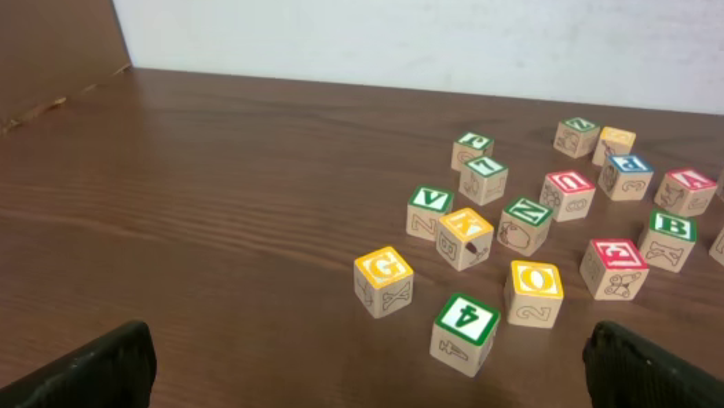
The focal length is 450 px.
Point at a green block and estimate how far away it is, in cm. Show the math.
Position in the image: (468, 319)
Edges: (445, 306), (492, 331)
Size in pixels = sqrt((492 - 445)**2 + (331 - 306)**2) = 53 px
True size ~ 3.0 cm
Depth = focal length * true size / size in pixels = 450 * 3.0 / 53 = 25.5 cm
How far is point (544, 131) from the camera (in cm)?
51.2
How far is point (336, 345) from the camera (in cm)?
28.2
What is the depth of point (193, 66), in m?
0.68
